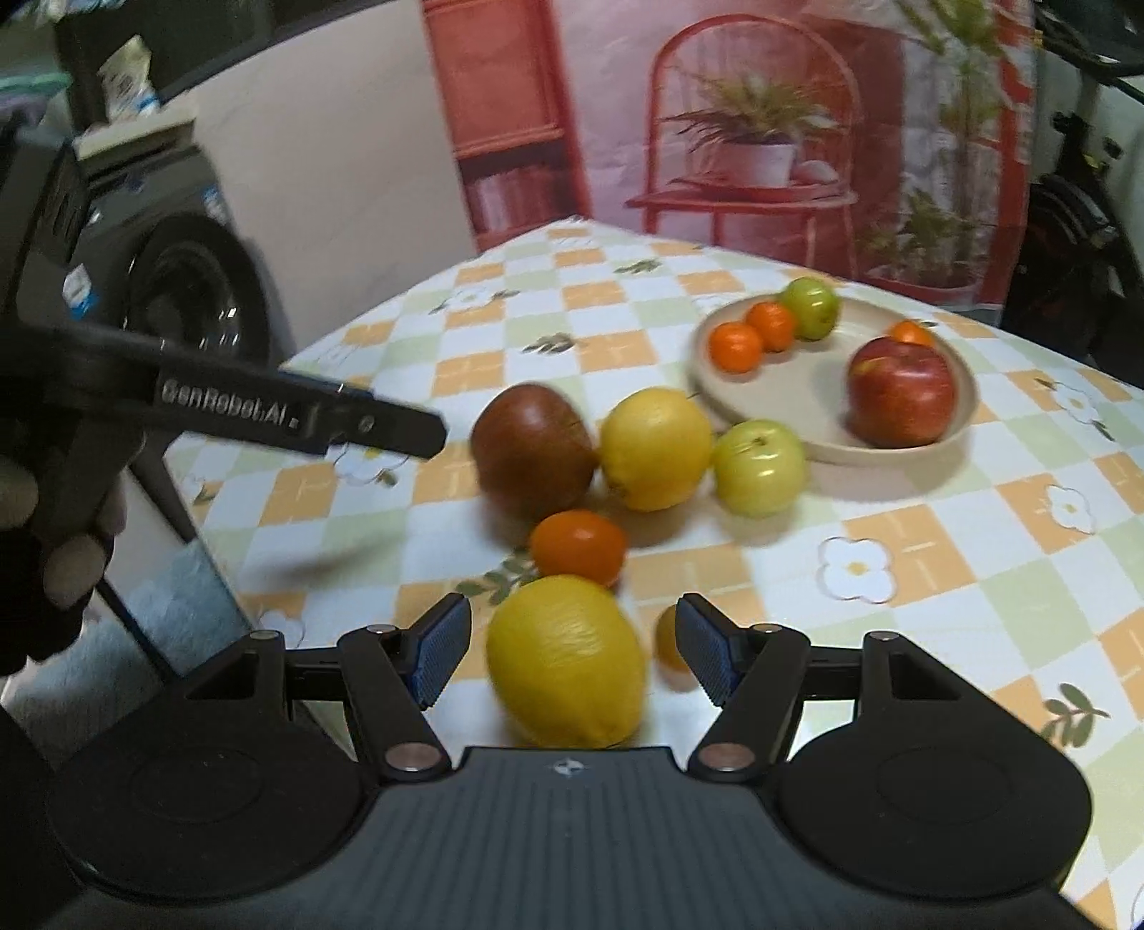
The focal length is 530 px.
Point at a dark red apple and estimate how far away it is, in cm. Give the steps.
Location: (534, 450)
Edge pixels: (477, 476), (586, 428)
Size in the image = sqrt((586 - 477)**2 + (476 - 428)**2) = 119 px
Actual size ~ 5.8 cm
Distance from the camera = focal length * actual size / size in the image = 530 * 5.8 / 119 = 25.8 cm
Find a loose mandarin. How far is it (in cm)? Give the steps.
Location: (577, 548)
Edge pixels: (530, 535), (626, 556)
Size in the image = sqrt((626 - 530)**2 + (556 - 535)**2) = 98 px
Actual size ~ 4.2 cm
Distance from the camera = focal length * actual size / size in the image = 530 * 4.2 / 98 = 22.7 cm
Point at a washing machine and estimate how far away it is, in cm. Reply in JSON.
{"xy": [192, 301], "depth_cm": 99.9}
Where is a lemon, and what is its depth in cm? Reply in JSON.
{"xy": [564, 659], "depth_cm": 15.9}
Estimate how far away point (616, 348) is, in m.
0.395
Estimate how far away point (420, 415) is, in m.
0.191
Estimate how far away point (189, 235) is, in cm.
85.2
